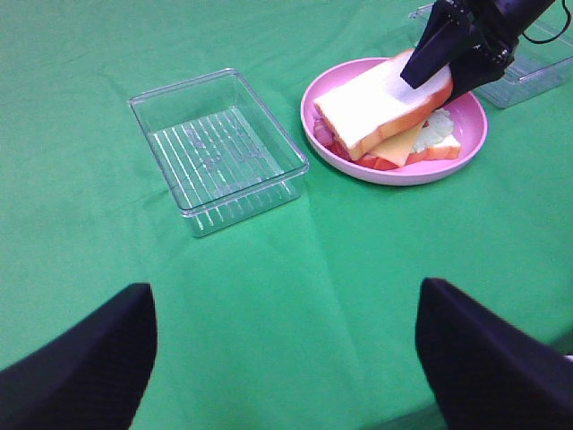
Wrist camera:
hmm, the bread slice at x=374, y=107... left of my hand or right?
Answer:
right
